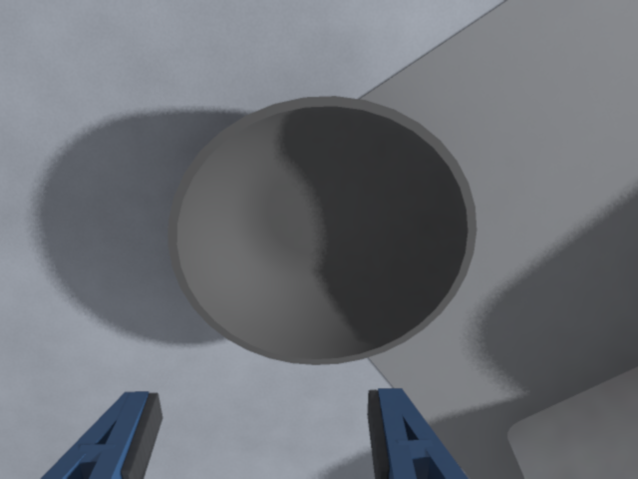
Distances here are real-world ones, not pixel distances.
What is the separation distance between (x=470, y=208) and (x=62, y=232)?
154 millimetres

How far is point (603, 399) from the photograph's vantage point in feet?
0.859

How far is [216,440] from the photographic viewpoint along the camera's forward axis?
0.276 meters

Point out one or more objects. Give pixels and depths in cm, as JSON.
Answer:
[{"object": "bowl", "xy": [322, 231], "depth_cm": 21.4}]

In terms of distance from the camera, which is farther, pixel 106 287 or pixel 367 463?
pixel 367 463

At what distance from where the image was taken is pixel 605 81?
0.195m

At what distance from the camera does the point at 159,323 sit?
0.239 meters

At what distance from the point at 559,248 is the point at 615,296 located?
0.131 ft

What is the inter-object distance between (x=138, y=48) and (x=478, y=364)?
0.198 meters

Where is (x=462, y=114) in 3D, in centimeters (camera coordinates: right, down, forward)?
(5.2, -4.5, 19.8)

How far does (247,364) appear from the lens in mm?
253

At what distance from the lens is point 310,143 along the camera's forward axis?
19.6cm

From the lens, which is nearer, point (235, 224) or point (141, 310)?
point (235, 224)

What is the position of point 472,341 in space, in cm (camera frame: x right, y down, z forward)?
(7.0, 4.7, 25.1)

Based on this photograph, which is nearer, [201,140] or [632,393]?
[201,140]

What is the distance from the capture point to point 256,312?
0.701 feet

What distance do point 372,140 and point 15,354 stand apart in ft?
0.600

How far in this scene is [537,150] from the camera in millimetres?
206
